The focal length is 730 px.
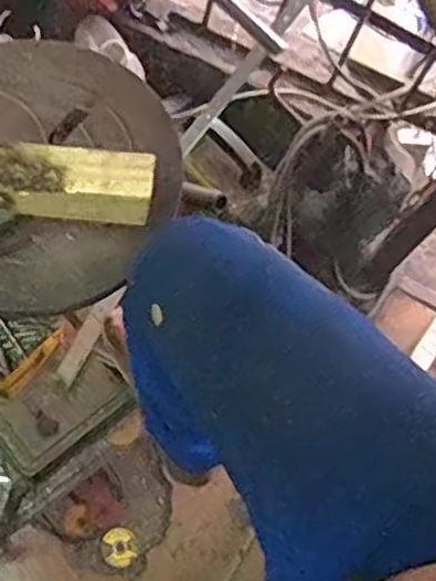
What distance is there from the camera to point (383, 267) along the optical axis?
1428mm

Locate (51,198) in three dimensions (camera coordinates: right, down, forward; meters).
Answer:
(-0.115, -0.063, 0.494)

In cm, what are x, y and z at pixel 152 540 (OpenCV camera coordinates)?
(-12.0, 45.5, 131.5)

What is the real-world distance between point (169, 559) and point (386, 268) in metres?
0.665

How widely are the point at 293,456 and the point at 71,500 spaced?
859 millimetres

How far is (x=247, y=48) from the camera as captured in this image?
3.931 feet

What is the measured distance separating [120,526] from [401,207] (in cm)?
75.4

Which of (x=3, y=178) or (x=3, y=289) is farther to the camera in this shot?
(x=3, y=289)

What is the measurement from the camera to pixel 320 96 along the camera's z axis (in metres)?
1.189

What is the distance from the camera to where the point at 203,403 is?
22.58 inches

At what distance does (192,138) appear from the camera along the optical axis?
3.736ft

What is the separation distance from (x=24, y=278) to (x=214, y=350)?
0.156 metres

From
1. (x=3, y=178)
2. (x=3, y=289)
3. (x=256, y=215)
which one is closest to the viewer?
(x=3, y=178)

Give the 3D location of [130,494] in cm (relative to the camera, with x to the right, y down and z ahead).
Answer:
(-16.2, 37.5, 132.8)

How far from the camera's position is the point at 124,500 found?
4.347 ft

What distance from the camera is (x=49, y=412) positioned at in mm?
891

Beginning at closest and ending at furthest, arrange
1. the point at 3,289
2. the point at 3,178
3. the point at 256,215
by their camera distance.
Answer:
the point at 3,178
the point at 3,289
the point at 256,215

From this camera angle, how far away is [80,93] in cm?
60.6

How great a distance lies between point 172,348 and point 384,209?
2.859ft

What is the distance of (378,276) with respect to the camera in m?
1.448

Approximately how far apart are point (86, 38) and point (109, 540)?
2.844 feet
